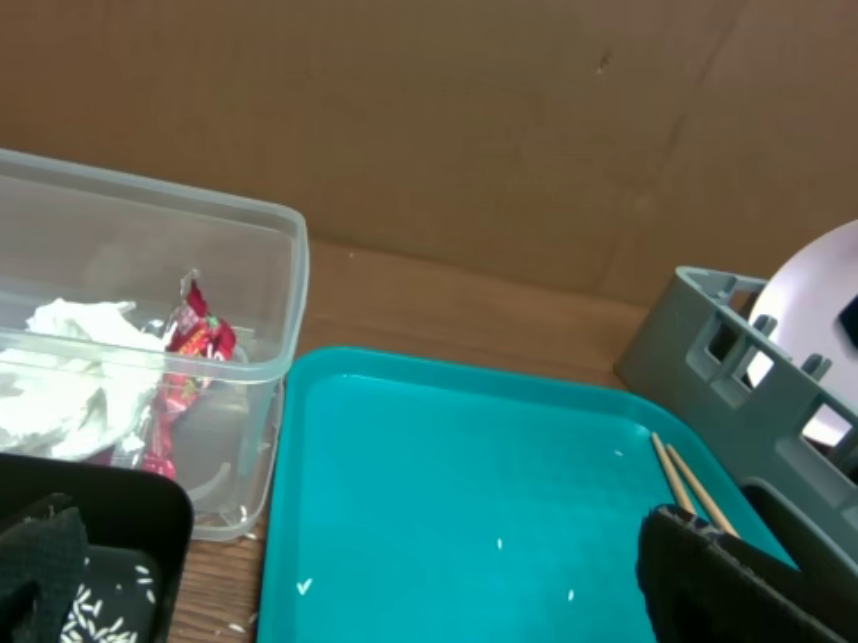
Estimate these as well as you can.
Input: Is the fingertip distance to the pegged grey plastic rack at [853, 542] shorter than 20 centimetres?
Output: no
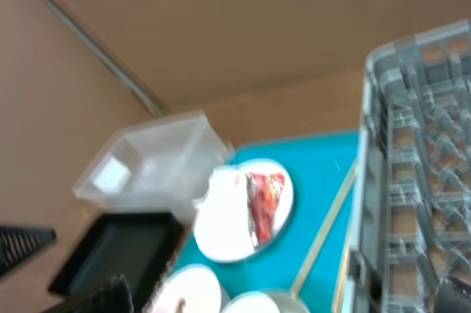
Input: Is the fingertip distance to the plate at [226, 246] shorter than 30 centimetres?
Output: no
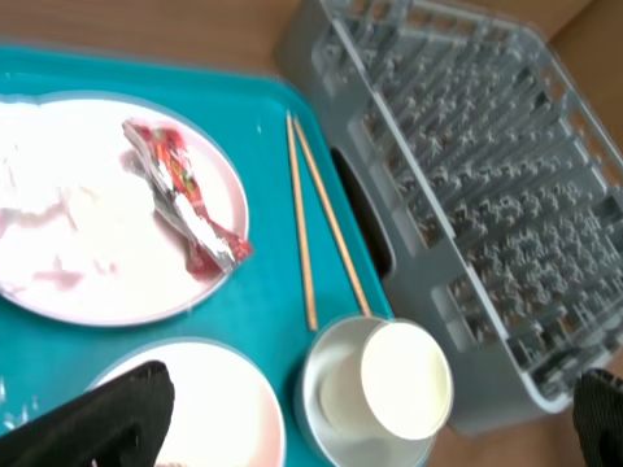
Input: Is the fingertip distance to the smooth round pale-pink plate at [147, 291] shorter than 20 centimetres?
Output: no
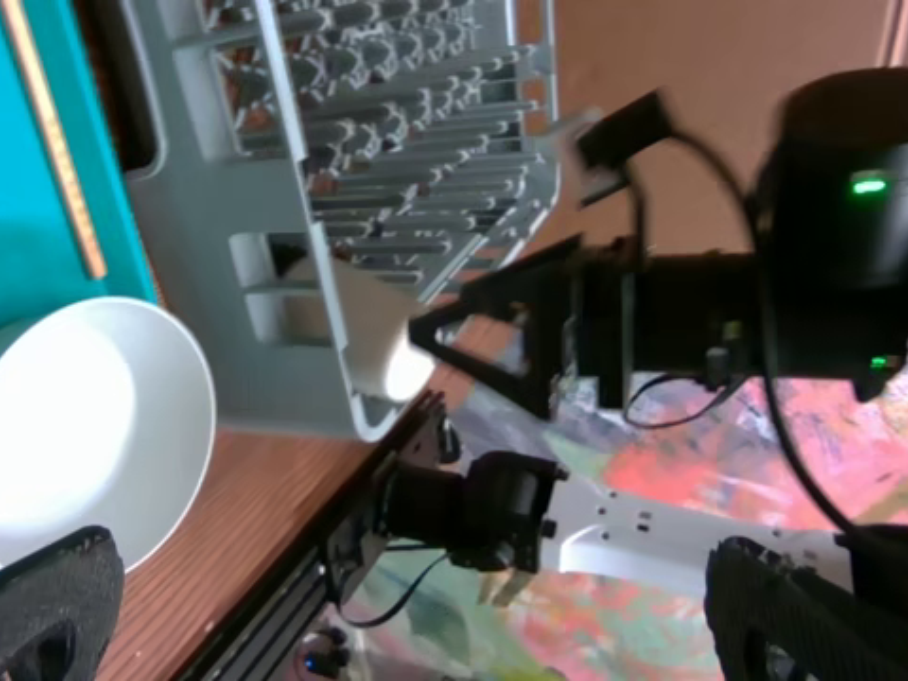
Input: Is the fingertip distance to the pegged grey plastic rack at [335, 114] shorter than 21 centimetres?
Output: no
